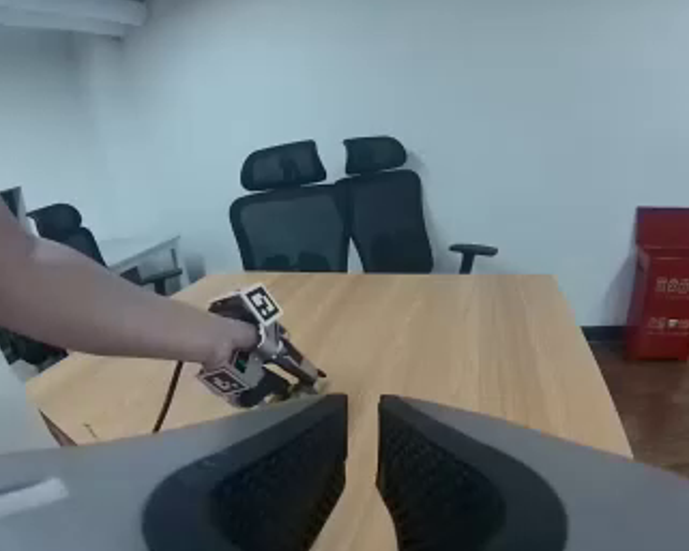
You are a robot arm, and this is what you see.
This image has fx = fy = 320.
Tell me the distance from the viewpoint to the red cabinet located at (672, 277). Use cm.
110 centimetres
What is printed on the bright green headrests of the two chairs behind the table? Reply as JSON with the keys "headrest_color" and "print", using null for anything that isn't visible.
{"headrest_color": "black, not bright green", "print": null}
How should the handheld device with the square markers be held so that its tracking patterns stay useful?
Hold it by its grip and keep fingers off the printed square markers so they stay clean and unobstructed.
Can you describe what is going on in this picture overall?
A person's arm reaches in from the left, holding a device with black-and-white square markers over a wooden table. Office furniture stands around the room against pale walls. The dark jaws of the gripper carrying the camera show at the bottom of the view.
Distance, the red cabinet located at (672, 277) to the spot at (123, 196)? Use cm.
333 centimetres
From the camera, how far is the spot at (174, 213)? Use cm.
200 centimetres
